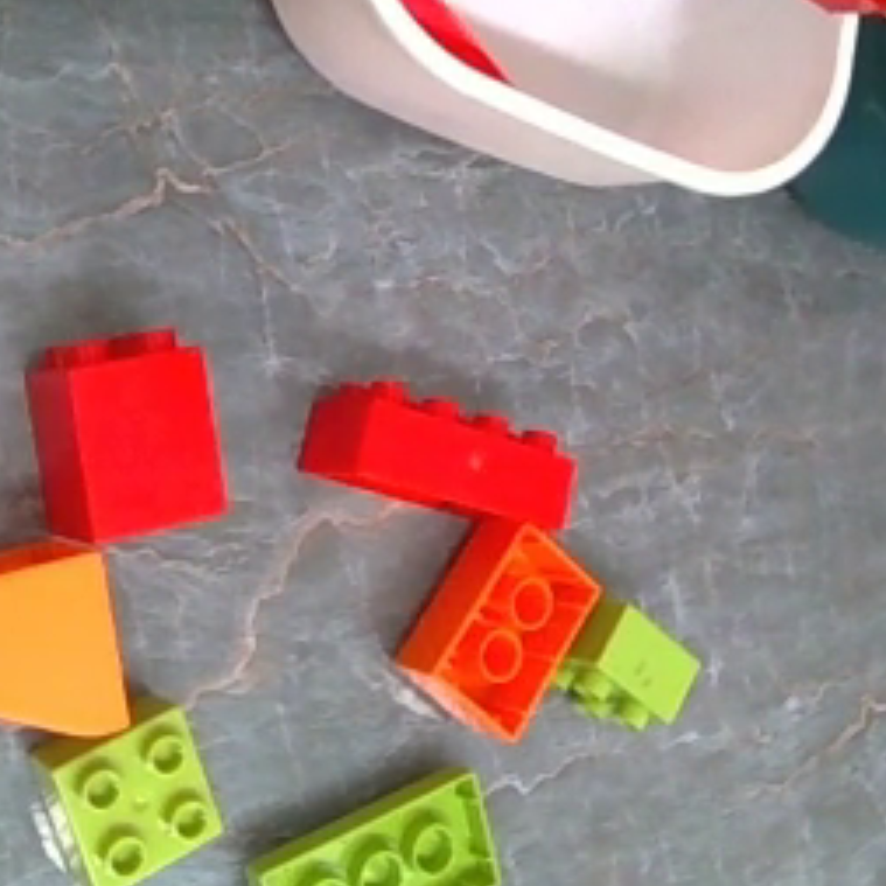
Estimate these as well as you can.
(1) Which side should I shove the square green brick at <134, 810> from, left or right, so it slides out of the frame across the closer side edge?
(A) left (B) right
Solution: B
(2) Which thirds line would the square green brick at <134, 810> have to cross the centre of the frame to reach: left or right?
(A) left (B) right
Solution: B
